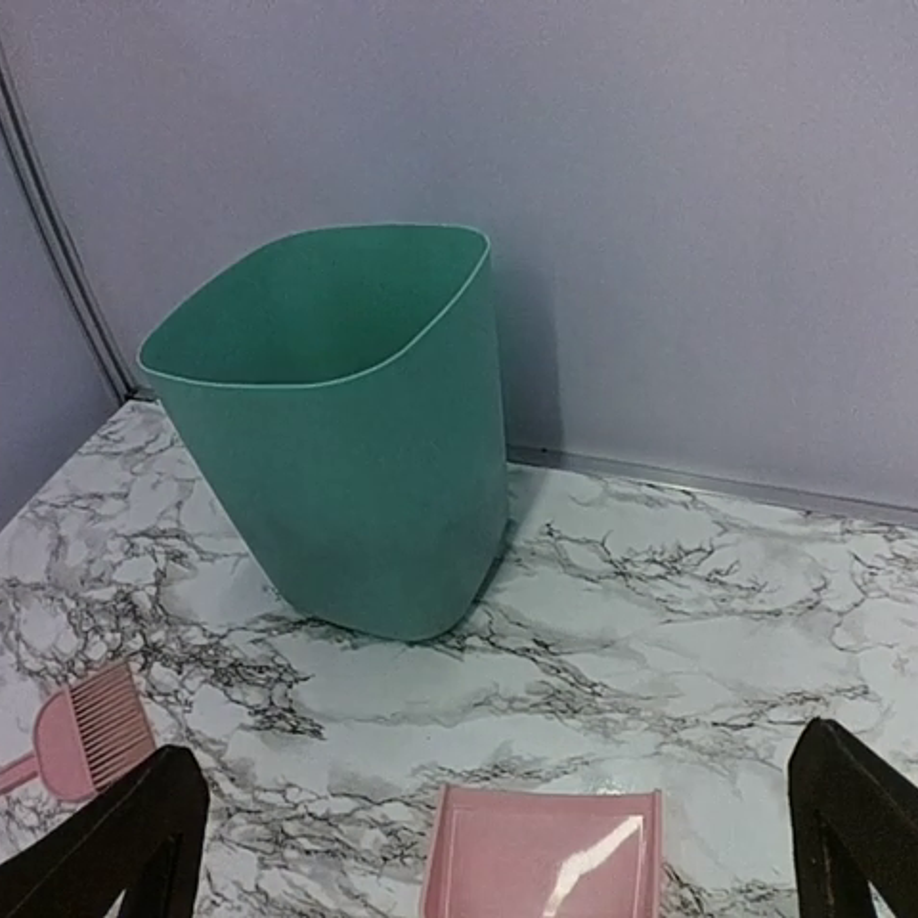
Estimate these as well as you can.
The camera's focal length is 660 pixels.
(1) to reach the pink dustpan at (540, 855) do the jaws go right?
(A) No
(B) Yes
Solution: (B)
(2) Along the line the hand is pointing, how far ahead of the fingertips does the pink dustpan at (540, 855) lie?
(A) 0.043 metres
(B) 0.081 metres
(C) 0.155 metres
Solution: (C)
